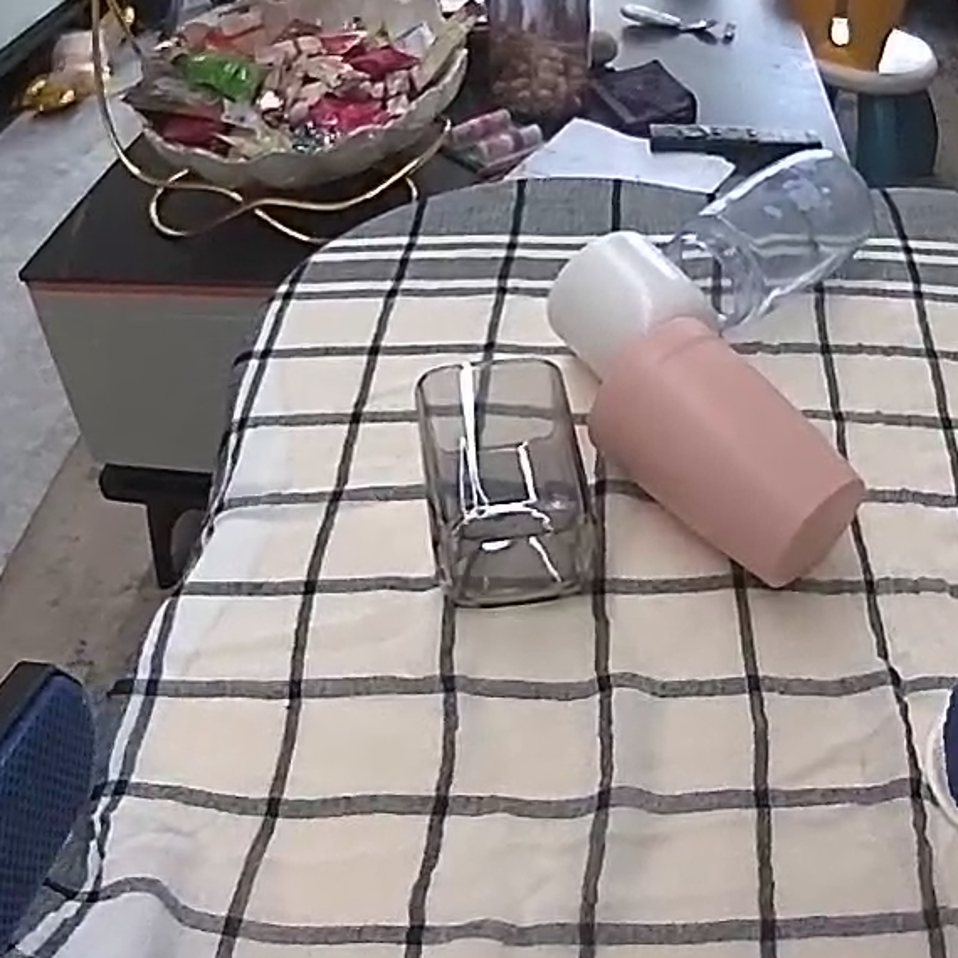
Would lifting the pink cup at [684, 409] straight up in the picture leave it on the right side of the image? Answer in JSON.

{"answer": "yes"}

Would a small pan to the left move the pink cup at [684, 409] closer to the edge of the picture? Answer in JSON.

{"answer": "yes"}

